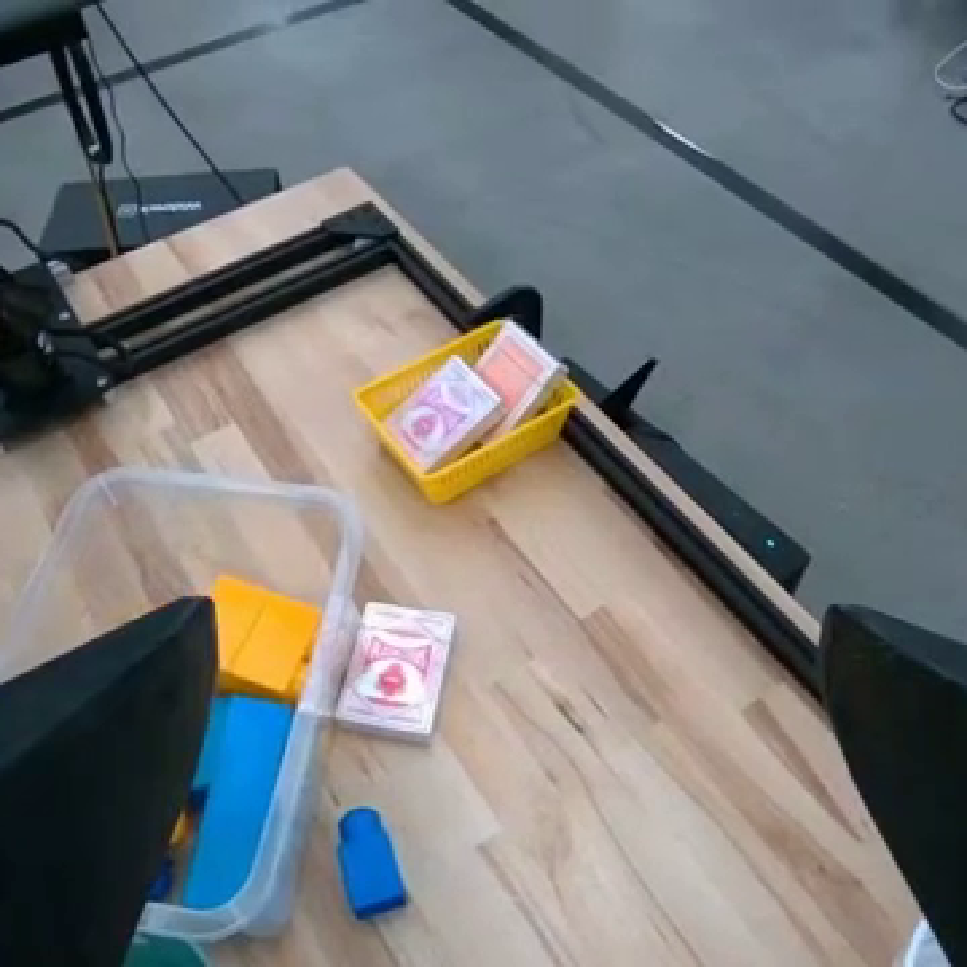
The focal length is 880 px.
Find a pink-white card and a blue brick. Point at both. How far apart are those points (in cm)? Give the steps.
Pink-white card: at (396, 672), depth ≈ 60.5 cm
Blue brick: at (366, 847), depth ≈ 52.3 cm
Offset in the image plane ≈ 8.9 cm
Depth offset = 60.5 − 52.3 = 8.2 cm
Distance = √(offset in the image plane² + depth offset²) = √(8.9² + 8.2²) = 12.1 cm
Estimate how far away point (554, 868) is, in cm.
54.0
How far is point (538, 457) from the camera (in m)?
0.737
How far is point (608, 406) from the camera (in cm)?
119.2
